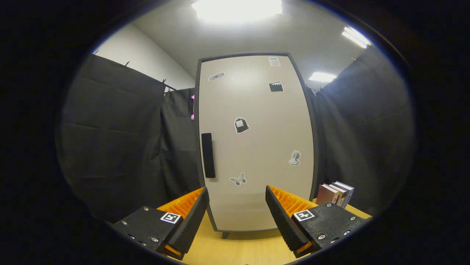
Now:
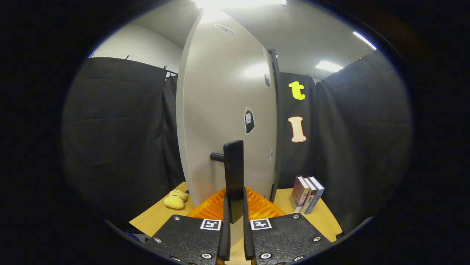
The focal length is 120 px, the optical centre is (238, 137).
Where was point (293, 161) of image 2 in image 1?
hidden
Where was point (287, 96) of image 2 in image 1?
hidden
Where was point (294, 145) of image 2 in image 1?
hidden
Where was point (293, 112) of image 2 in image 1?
hidden
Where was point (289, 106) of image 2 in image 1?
hidden
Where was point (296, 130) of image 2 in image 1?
hidden
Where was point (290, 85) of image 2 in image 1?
hidden
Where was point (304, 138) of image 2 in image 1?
hidden
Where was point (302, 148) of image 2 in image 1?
hidden
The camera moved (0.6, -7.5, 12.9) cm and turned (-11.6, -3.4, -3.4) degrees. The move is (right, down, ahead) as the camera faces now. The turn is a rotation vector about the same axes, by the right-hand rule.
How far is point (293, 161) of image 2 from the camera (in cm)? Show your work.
Match in image 1: hidden, so can't triangulate
Depth by eye ≈ 121.2 cm
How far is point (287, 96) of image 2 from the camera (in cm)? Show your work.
Match in image 1: hidden, so can't triangulate
Depth by eye ≈ 133.5 cm
